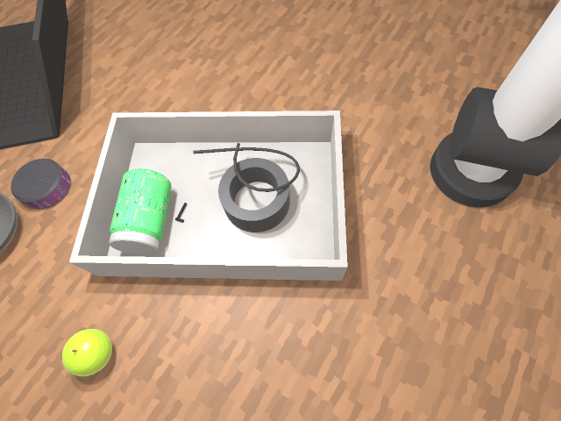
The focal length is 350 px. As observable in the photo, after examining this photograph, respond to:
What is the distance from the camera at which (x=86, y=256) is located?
0.489 meters

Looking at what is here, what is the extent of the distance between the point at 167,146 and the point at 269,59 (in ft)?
0.921

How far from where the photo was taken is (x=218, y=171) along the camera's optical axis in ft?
2.036

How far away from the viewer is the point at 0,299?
54.7 cm

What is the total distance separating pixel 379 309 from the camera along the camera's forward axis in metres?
0.512

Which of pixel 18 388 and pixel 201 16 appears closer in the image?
pixel 18 388

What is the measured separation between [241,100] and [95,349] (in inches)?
19.14

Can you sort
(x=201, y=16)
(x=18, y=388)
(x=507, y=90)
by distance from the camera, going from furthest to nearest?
(x=201, y=16)
(x=18, y=388)
(x=507, y=90)

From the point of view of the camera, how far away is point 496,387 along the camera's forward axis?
1.518 feet

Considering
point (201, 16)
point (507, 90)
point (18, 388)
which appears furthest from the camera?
point (201, 16)

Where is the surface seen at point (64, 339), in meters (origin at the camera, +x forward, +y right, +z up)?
(0.517, -0.316, -0.189)

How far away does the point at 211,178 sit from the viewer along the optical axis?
615 mm

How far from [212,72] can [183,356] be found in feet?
1.768

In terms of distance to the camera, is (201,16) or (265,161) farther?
(201,16)

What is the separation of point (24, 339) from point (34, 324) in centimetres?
2.4

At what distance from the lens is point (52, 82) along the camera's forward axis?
0.604m

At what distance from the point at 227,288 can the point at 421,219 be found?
1.063 ft

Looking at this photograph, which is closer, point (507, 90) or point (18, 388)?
point (507, 90)

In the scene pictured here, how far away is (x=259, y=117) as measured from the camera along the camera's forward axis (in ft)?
1.898

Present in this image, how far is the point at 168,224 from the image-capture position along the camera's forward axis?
1.912 feet

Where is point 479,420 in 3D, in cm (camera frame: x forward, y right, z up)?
(44.8, 25.2, -26.6)

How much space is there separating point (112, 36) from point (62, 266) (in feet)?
1.725

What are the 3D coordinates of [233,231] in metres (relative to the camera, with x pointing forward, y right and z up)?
(0.572, -0.076, -0.033)
